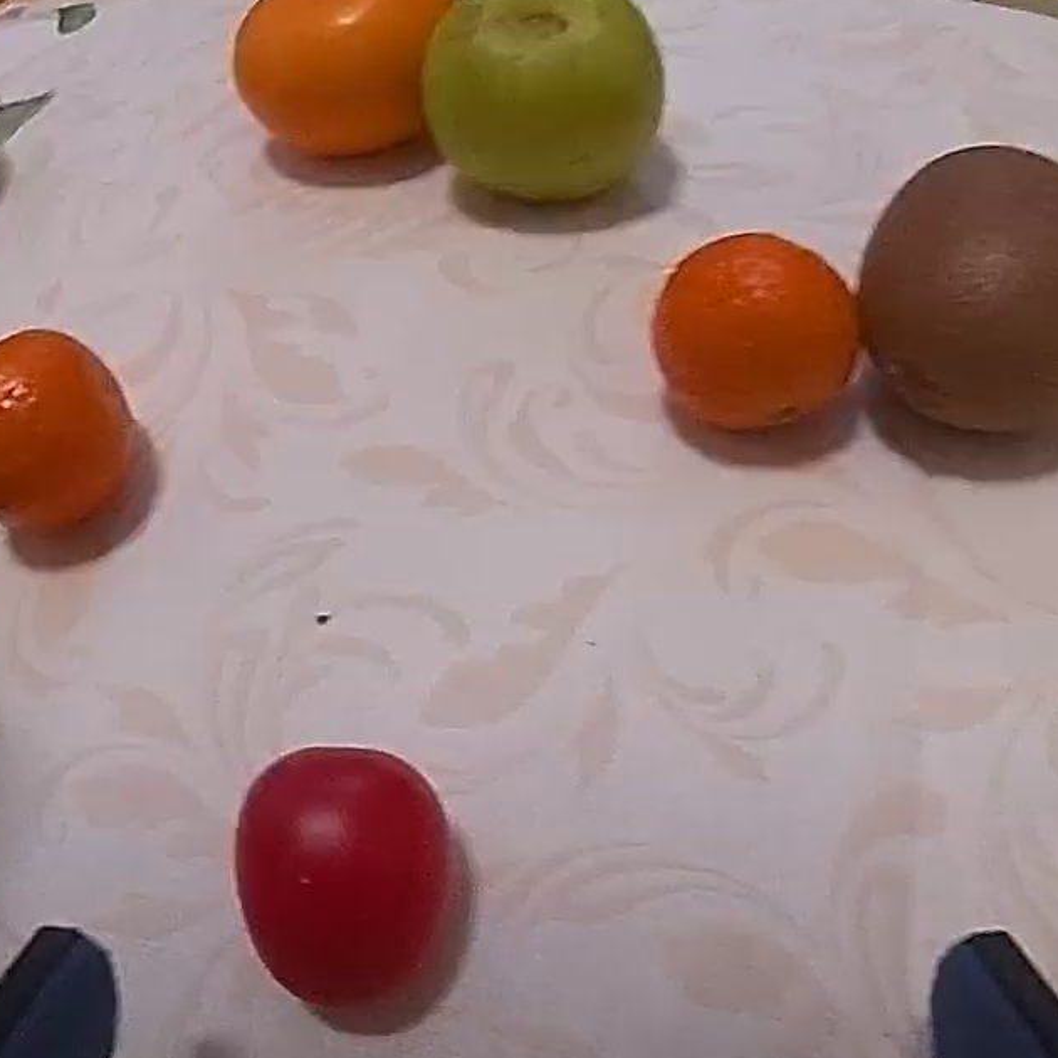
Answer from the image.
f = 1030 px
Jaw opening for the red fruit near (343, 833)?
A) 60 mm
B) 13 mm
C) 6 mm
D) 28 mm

D)

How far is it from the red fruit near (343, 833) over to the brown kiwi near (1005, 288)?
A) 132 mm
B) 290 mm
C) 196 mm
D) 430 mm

A)

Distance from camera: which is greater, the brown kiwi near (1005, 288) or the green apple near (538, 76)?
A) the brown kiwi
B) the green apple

B)

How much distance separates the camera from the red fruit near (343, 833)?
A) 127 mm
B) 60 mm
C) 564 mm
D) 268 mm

A)

